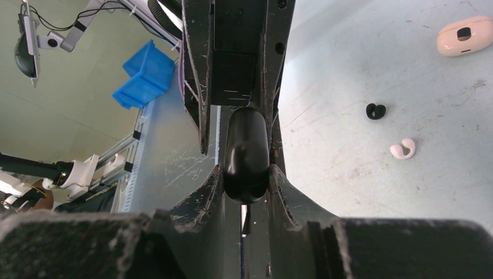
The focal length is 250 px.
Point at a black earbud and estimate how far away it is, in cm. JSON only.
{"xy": [376, 111], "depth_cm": 34.2}
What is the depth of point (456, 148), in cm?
27.4
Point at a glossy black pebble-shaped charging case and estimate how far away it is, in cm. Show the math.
Location: (246, 152)
Opposite edges: (246, 107), (246, 204)
Size in pixels = 204 - 107 = 97 px
True size ~ 5.4 cm
Distance = focal length * true size / size in pixels = 250 * 5.4 / 97 = 13.9 cm
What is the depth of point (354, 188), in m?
0.33
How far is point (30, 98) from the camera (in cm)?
139.8
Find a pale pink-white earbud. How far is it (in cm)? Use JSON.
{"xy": [404, 149], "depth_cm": 30.3}
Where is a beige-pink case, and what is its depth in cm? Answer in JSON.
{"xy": [465, 36], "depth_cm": 29.5}
